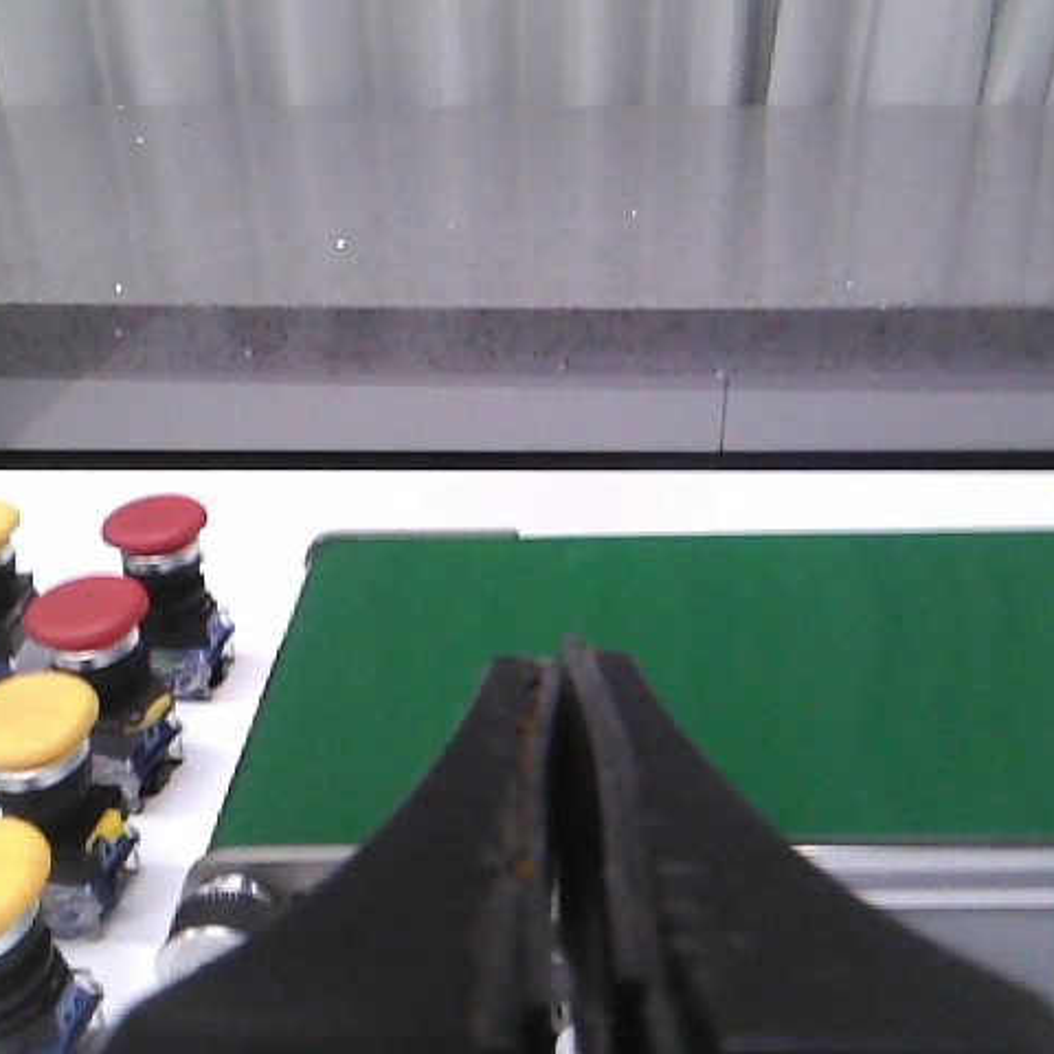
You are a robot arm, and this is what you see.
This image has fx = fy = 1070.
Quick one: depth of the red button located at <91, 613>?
Around 35.6 centimetres.
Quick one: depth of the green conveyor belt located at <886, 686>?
Around 32.9 centimetres.
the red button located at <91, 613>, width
Around 3.8 centimetres.
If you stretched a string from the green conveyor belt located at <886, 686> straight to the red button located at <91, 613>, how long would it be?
Around 25.5 centimetres.
